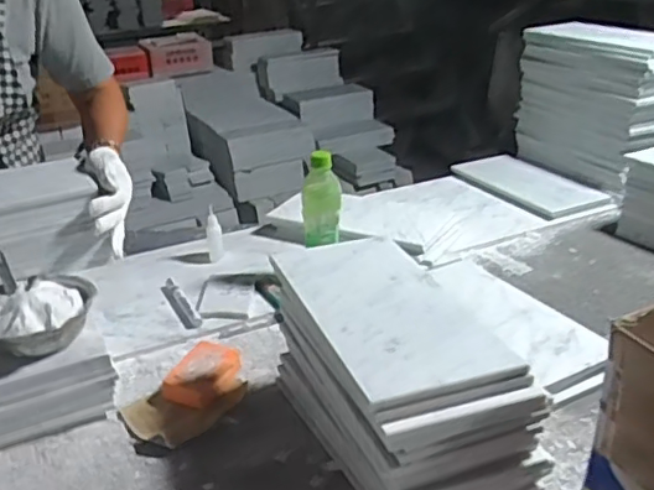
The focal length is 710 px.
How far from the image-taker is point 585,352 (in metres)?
0.894

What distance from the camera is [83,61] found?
3.871ft

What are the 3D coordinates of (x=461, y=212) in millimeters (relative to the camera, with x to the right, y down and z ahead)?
(254, -62, 1340)

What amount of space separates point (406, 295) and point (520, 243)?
0.589 meters

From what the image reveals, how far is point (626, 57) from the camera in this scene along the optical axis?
1383 millimetres

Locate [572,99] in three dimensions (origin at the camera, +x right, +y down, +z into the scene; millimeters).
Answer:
(520, -307, 1507)

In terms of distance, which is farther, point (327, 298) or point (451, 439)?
point (327, 298)

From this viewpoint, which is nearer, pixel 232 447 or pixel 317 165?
pixel 232 447

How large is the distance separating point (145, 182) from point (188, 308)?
4.124ft

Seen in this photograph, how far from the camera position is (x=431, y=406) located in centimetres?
58.9

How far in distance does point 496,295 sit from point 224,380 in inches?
16.11

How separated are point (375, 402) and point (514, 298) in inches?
19.11

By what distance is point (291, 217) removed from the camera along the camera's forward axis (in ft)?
4.348

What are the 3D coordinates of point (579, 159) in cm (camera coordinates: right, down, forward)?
(54.1, -18.4, 152.9)

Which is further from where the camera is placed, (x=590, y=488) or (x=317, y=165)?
(x=317, y=165)

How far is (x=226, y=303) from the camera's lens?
105.5cm

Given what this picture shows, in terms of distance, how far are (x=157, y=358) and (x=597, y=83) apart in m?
1.025

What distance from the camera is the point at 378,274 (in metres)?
0.794

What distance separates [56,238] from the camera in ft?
3.153

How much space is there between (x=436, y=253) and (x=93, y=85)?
2.141 feet

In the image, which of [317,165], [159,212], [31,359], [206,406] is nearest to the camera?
[31,359]

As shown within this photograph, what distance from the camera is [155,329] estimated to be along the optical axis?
1013 millimetres

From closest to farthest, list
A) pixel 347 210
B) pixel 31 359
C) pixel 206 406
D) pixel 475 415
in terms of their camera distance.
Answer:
pixel 475 415
pixel 31 359
pixel 206 406
pixel 347 210
